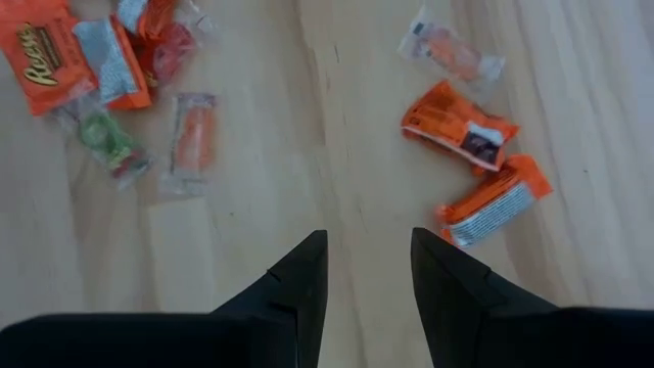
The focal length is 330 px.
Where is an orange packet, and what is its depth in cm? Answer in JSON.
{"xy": [507, 193], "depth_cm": 22.1}
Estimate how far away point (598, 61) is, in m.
0.25
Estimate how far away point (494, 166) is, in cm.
22.0
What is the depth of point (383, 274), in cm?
23.1
